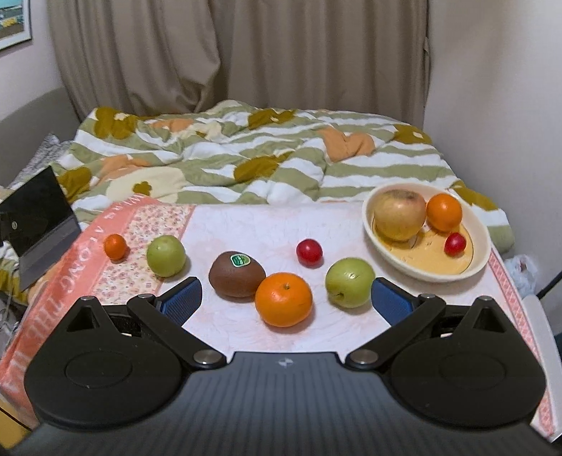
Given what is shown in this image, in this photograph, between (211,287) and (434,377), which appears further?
(211,287)

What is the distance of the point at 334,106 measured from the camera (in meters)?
1.352

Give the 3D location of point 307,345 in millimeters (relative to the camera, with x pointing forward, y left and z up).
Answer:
(248, -26, -118)

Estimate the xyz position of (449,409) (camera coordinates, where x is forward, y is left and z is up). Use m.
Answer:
(0.035, -0.032, -0.036)

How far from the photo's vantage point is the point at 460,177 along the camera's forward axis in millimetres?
952

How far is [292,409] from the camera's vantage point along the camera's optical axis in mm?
43

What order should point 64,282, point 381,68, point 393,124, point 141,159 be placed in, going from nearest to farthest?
1. point 64,282
2. point 141,159
3. point 393,124
4. point 381,68

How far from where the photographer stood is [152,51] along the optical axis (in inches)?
40.31

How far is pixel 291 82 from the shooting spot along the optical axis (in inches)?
50.39

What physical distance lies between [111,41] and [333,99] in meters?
1.311

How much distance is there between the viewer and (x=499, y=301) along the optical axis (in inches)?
9.83

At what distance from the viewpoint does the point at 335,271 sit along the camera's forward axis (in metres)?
0.268

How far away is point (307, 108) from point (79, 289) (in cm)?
138.8

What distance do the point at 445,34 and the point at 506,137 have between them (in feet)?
1.966

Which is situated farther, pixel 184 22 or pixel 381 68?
pixel 381 68

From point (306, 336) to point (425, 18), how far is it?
1.489m

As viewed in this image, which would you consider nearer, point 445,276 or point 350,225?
point 445,276

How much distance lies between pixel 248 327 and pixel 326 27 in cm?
136.1

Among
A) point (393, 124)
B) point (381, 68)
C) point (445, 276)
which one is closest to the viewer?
point (445, 276)

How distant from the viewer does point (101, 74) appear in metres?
1.097

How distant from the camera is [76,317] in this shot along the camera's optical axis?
0.067 metres

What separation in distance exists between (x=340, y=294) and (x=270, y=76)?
134.3cm

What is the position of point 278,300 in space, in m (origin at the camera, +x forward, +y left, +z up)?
(0.248, 0.002, -0.068)
